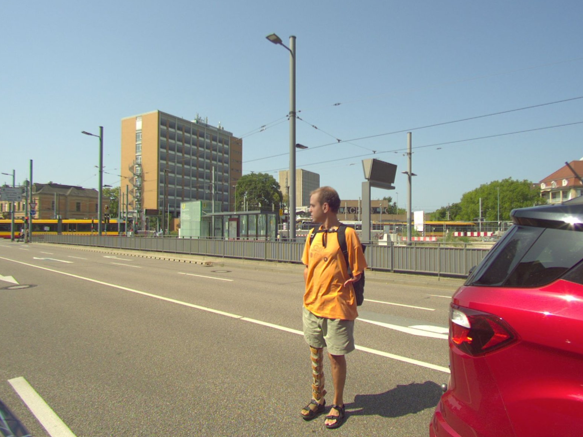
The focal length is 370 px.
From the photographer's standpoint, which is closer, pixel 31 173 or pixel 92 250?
pixel 92 250

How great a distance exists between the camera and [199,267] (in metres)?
16.0

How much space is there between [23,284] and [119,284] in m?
2.74

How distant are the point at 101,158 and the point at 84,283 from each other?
21.1 metres

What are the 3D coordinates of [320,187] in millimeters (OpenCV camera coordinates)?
(214, -223, 2735)

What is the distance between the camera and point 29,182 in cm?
4162

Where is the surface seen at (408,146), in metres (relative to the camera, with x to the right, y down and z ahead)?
(6.97, -4.16, 22.27)

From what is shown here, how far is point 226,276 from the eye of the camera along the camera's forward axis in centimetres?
1256

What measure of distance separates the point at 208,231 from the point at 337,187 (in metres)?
38.1

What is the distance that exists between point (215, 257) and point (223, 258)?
855 millimetres

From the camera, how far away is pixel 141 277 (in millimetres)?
11601

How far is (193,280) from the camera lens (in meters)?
10.9

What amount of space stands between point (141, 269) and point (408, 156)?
627 inches

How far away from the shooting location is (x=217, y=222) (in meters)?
40.2

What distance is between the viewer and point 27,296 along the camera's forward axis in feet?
27.0

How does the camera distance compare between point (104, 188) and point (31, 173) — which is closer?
point (104, 188)

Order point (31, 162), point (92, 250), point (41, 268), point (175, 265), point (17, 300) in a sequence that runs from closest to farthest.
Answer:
1. point (17, 300)
2. point (41, 268)
3. point (175, 265)
4. point (92, 250)
5. point (31, 162)

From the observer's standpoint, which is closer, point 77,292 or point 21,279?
point 77,292

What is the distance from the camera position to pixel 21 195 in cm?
4328

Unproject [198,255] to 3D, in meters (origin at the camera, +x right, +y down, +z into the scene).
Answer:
(-4.80, 1.84, 19.16)

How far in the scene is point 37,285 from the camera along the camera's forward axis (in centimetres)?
986

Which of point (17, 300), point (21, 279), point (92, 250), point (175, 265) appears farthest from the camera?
point (92, 250)

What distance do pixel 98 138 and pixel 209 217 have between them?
10.7m
